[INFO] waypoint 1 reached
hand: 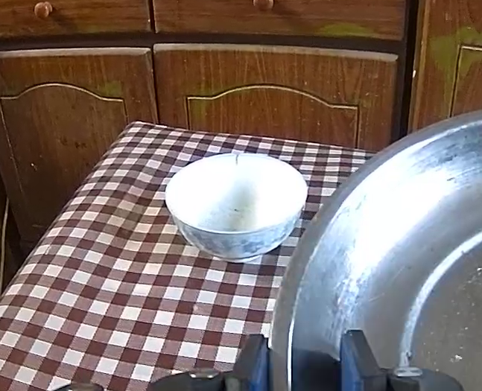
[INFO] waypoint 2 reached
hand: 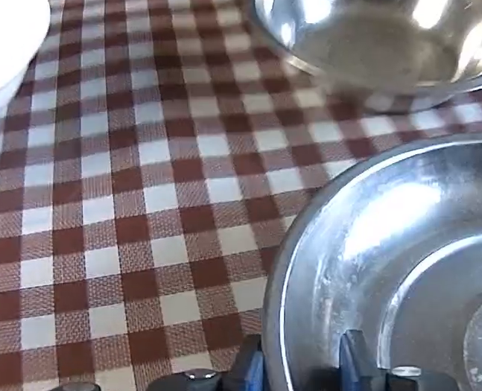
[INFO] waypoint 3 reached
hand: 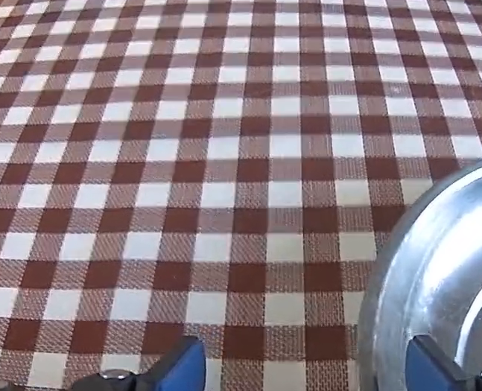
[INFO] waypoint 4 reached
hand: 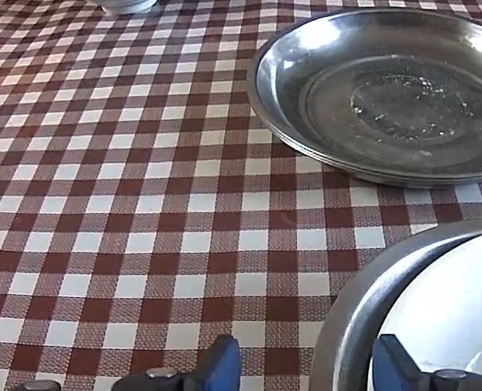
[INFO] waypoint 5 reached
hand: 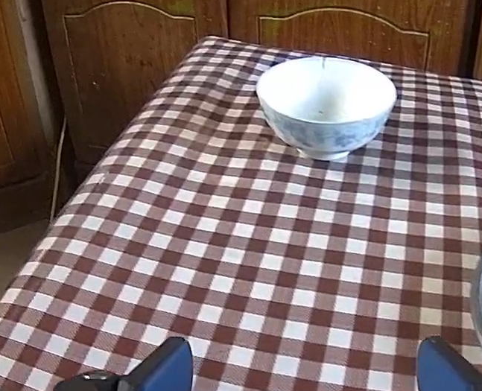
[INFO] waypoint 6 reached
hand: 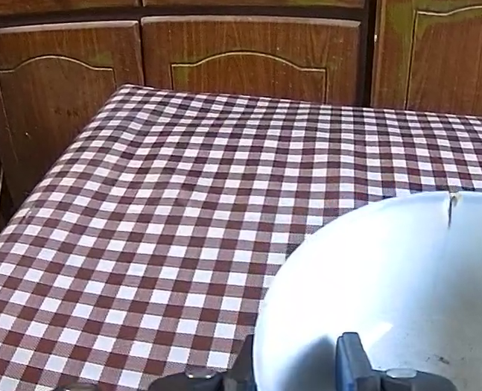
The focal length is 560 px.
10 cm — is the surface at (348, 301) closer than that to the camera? No
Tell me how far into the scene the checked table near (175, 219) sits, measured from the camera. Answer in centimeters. 54.7 cm
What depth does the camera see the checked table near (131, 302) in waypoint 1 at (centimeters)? 48.5 cm
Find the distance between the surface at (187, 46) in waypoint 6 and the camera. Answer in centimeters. 88.8 cm
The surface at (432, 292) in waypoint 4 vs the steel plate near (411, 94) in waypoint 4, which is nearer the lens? The surface at (432, 292) in waypoint 4
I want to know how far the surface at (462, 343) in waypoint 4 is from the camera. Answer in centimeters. 17.8 cm
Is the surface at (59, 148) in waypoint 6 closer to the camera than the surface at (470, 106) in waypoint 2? No
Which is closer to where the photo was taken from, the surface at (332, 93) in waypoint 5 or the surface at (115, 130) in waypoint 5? The surface at (332, 93) in waypoint 5
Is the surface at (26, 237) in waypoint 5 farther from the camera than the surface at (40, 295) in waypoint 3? Yes
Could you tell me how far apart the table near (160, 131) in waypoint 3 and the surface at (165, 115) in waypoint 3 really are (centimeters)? 1.2 cm
